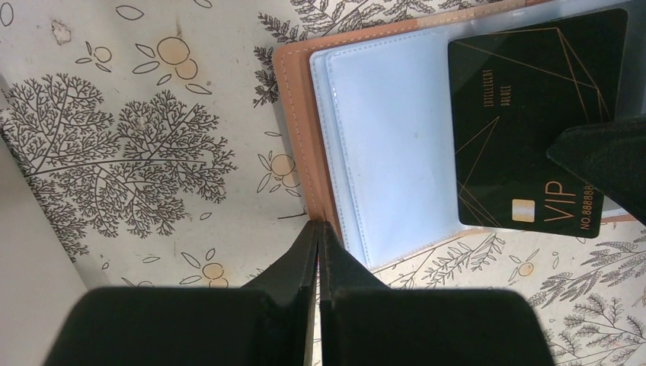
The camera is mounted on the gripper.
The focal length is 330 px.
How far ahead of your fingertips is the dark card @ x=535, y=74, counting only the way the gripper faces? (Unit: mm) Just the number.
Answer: 30
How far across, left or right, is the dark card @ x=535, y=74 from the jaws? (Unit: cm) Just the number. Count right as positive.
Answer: 8
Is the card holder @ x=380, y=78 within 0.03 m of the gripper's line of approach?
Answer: nope
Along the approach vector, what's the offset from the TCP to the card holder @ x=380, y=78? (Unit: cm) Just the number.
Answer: 4
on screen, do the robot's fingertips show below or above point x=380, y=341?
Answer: above
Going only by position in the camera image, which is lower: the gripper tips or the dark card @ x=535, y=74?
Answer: the gripper tips
